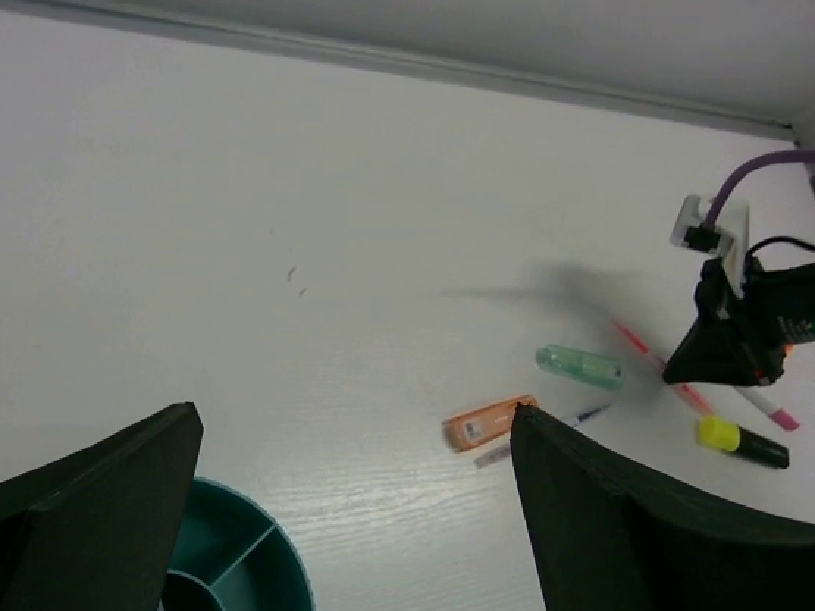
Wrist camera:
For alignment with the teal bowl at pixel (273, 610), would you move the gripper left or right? left
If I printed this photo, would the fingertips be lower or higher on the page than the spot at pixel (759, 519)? higher
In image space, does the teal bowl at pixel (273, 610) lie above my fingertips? no
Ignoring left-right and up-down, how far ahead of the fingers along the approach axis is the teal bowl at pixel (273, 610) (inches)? 0.2 inches
